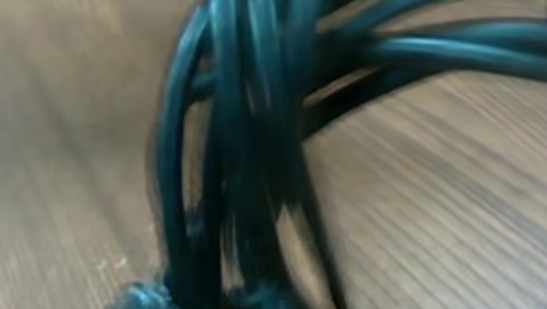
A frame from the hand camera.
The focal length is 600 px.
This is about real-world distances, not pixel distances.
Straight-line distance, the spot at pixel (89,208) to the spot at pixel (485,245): 21cm.
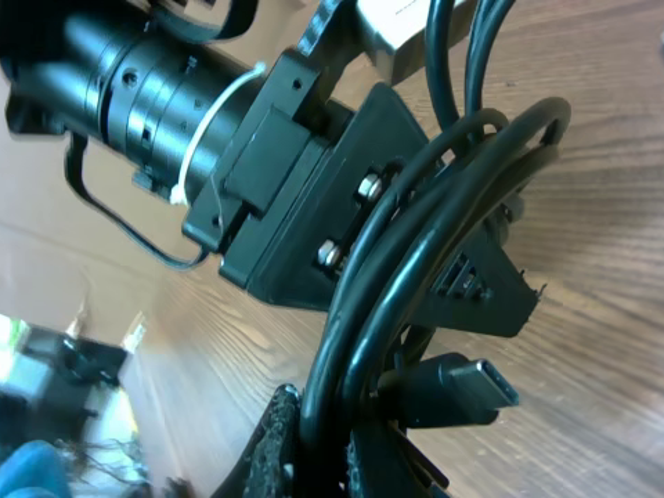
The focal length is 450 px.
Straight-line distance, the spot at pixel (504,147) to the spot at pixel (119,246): 85cm.
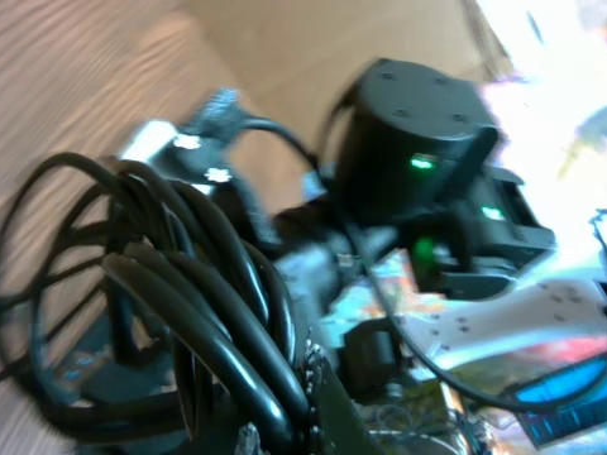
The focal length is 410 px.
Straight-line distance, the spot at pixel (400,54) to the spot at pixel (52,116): 62cm.
